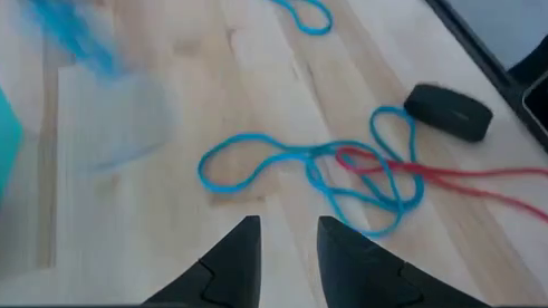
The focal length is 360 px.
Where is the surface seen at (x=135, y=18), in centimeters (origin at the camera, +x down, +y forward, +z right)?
(-11.3, 30.0, -11.6)

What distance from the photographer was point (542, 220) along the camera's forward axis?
224 millimetres

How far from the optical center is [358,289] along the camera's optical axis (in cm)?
7.4

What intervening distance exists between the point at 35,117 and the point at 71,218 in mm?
85

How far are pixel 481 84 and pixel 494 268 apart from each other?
0.15 metres

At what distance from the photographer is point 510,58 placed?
0.30m

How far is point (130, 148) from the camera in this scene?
23.1 centimetres

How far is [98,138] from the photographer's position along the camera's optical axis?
233 mm

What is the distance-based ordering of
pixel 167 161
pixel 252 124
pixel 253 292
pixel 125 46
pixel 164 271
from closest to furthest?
pixel 253 292 < pixel 164 271 < pixel 167 161 < pixel 252 124 < pixel 125 46

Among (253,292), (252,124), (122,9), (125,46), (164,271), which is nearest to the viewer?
(253,292)

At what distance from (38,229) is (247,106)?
5.93 inches

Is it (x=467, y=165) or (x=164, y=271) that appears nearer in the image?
(x=164, y=271)

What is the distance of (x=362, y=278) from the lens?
0.07 meters

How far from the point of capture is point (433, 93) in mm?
252

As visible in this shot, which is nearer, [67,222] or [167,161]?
[67,222]

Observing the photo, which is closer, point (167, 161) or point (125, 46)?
point (167, 161)

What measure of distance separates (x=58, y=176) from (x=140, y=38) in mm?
130

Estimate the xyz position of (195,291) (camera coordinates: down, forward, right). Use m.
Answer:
(0.024, 0.060, -0.013)

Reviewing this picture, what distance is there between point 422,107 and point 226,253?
213 mm

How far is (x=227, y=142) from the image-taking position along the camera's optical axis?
0.24m

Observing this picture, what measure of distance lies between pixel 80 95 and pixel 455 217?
262mm

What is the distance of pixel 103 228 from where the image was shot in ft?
0.66

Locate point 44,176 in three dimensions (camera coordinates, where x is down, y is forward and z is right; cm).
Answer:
(1.4, 21.6, -14.3)
